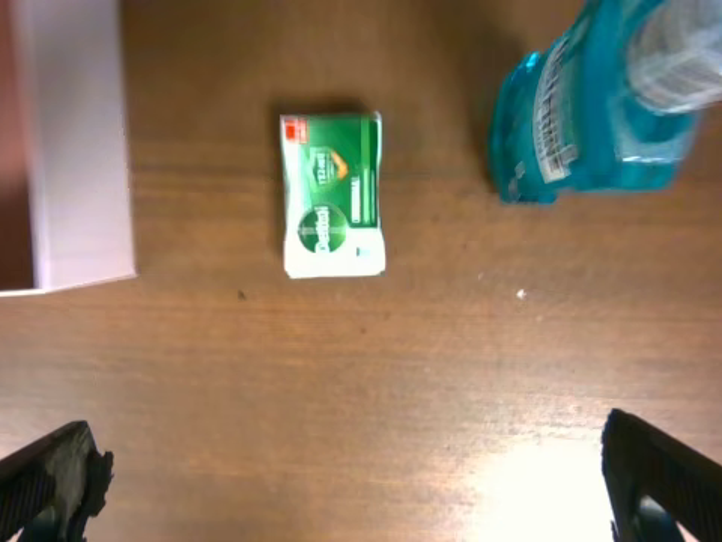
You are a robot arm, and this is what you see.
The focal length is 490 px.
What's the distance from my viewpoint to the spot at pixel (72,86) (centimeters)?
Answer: That's 24.6 cm.
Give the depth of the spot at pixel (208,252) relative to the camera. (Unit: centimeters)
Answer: Roughly 29.6 cm.
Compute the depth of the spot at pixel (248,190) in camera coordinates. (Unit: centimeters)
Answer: It's about 29.3 cm away.
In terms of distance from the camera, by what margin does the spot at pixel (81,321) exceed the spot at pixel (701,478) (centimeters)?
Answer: 22.6 cm.
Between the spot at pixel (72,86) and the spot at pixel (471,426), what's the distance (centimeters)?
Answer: Best guess: 29.9 cm.
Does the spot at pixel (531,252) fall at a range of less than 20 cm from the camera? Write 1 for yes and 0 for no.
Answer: 0
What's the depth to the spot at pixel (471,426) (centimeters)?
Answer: Around 30.6 cm.
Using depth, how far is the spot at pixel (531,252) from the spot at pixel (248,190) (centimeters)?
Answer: I'd say 17.3 cm.
